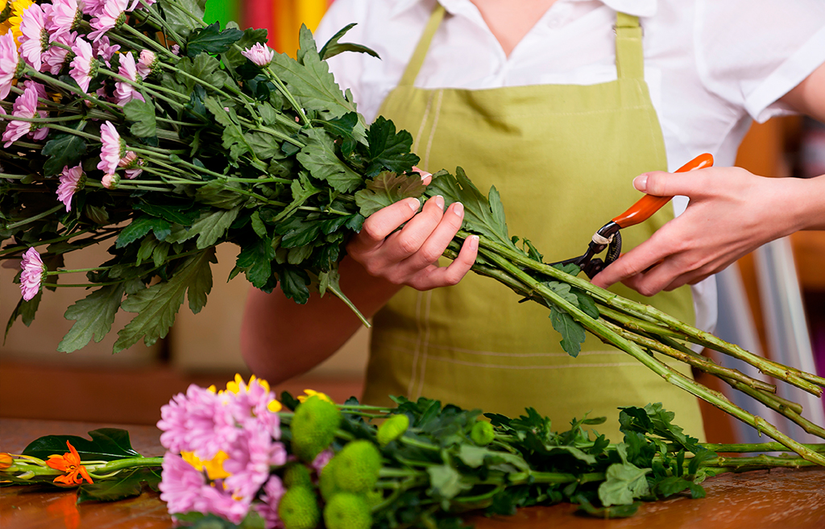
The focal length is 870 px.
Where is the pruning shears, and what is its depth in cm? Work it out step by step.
Position in the image: (625, 221)
Edge pixels: (579, 267), (706, 153)
Apparent size = √((706 - 579)² + (267 - 153)²) = 171 px
Actual size ≈ 18.0 cm
Depth = focal length · actual size / apparent size = 870 · 18.0 / 171 = 91.6 cm
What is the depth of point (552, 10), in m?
1.129
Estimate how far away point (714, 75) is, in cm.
107.5
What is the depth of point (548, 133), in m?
1.099
